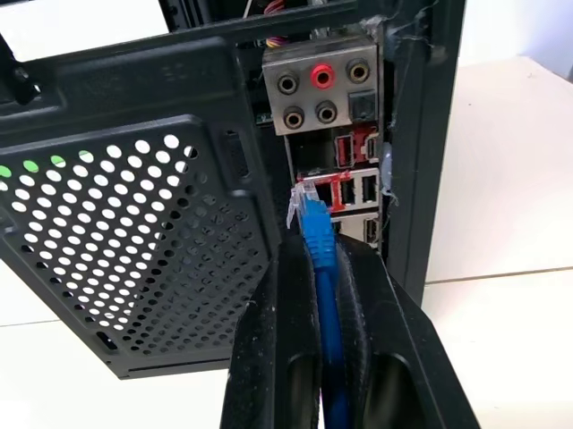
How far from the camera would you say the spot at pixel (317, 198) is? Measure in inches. 4.2
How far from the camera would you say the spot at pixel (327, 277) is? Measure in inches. 3.3
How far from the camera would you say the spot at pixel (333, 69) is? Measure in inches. 4.5
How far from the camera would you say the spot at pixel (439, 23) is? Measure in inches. 4.1
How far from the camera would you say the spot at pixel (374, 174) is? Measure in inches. 5.5
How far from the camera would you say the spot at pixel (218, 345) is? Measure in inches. 8.1
